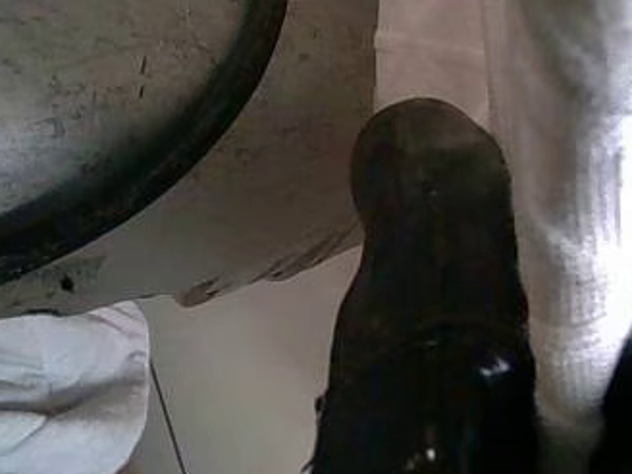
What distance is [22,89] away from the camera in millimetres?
118

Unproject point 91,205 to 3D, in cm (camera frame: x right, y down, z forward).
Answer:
(-3.5, -0.5, 12.5)

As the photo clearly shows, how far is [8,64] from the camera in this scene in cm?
11.7

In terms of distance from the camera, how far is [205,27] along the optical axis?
13.1cm

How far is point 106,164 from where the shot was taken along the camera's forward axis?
0.12m

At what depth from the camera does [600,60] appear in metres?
0.07

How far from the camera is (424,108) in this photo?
0.299 ft

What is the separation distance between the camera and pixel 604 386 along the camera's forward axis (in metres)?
0.06

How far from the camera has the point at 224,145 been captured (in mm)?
144

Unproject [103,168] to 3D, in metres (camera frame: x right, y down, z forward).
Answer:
(-0.033, -0.011, 0.125)

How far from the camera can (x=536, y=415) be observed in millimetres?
62

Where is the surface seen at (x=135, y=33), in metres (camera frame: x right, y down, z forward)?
(-0.029, -0.033, 0.126)

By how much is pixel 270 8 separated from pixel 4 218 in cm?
5.5

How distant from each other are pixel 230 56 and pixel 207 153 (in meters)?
0.02
